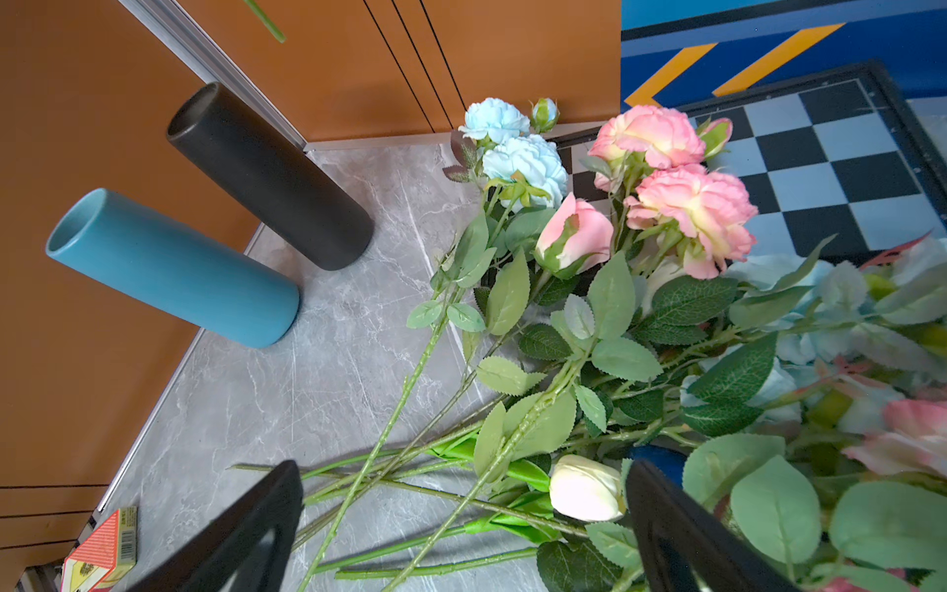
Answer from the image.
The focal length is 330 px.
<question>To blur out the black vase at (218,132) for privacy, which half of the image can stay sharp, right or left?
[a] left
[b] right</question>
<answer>[b] right</answer>
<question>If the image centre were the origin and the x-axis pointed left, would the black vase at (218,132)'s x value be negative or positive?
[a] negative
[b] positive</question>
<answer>[b] positive</answer>
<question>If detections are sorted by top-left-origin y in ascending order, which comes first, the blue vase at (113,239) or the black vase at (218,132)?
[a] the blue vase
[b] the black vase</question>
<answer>[b] the black vase</answer>
